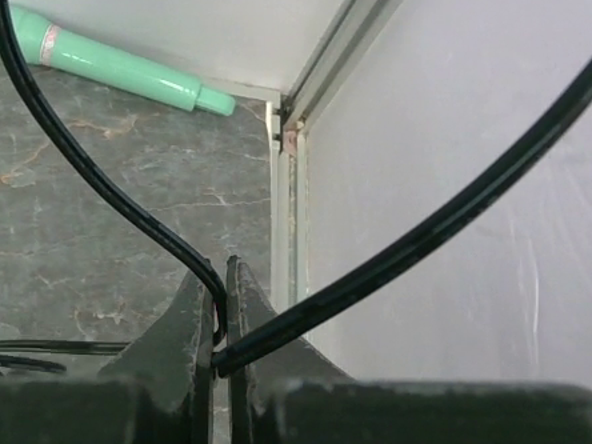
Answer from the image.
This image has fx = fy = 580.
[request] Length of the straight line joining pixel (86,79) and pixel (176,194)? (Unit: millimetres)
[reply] approx 138 millimetres
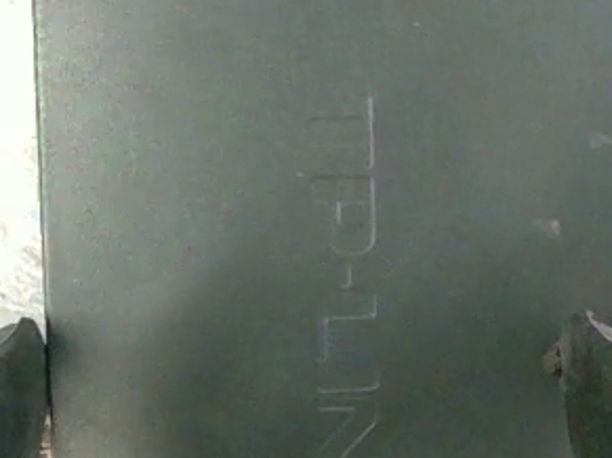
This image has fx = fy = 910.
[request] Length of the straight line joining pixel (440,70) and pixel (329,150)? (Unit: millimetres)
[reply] approx 23 millimetres
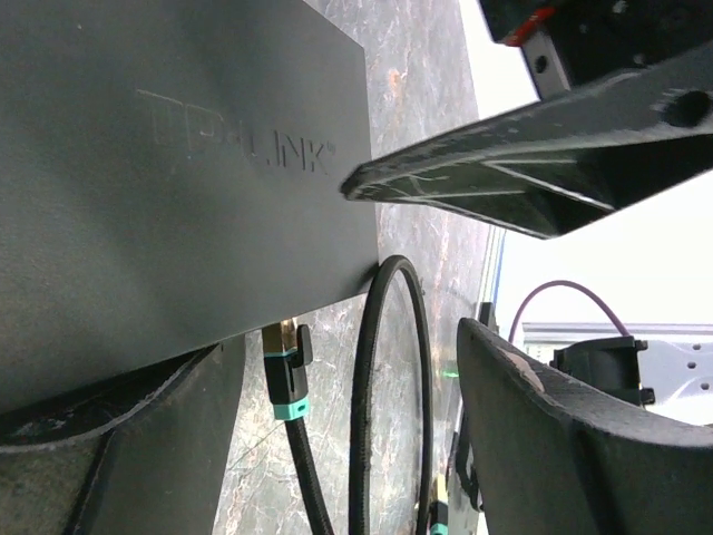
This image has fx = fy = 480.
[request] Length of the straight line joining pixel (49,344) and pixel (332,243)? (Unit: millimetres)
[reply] approx 101 millimetres
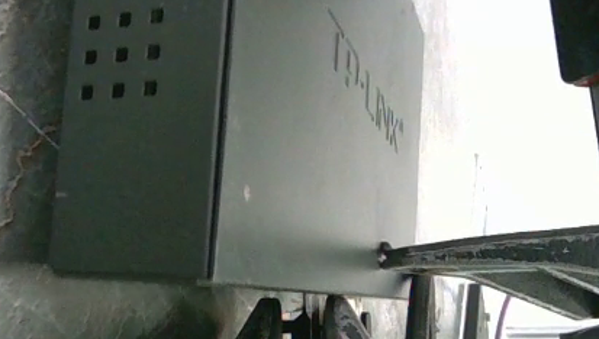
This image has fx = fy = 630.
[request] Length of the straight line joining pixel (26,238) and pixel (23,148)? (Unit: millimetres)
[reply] approx 14 millimetres
